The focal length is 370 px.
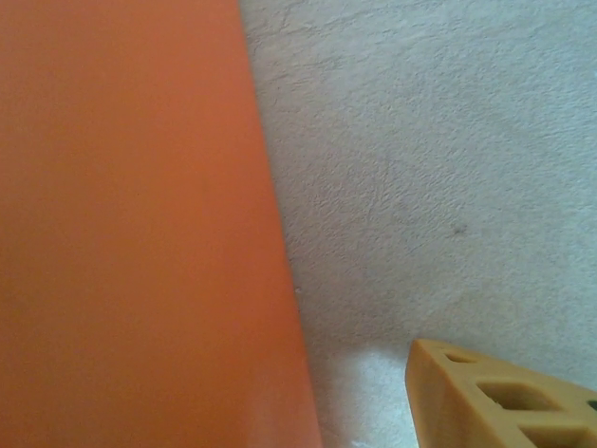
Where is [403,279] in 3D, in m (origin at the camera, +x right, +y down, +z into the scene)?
(0.025, 0.013, 0.089)

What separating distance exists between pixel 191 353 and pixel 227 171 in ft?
0.116

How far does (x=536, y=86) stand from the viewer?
0.232 feet

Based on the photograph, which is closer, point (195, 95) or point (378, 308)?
point (195, 95)

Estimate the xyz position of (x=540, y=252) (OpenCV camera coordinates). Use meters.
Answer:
(0.051, 0.006, 0.078)

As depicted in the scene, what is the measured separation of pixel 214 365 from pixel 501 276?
0.063 meters

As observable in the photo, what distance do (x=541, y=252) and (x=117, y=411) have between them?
0.086 metres

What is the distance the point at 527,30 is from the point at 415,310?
0.062 metres

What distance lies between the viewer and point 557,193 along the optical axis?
74 millimetres

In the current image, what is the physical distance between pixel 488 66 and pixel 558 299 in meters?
0.051

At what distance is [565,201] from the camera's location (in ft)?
0.244

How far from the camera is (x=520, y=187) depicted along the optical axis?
0.076 metres

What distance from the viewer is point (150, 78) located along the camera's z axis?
6.3cm

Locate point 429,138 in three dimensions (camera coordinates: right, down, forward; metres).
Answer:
(0.028, -0.018, 0.079)

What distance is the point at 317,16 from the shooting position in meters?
0.079

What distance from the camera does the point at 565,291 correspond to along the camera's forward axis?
3.10 inches

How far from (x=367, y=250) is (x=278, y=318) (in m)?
0.027

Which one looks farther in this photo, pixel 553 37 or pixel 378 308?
pixel 378 308

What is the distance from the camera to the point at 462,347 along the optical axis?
0.278 feet

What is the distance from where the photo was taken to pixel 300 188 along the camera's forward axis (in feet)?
0.297

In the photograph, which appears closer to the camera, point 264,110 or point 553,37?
point 553,37
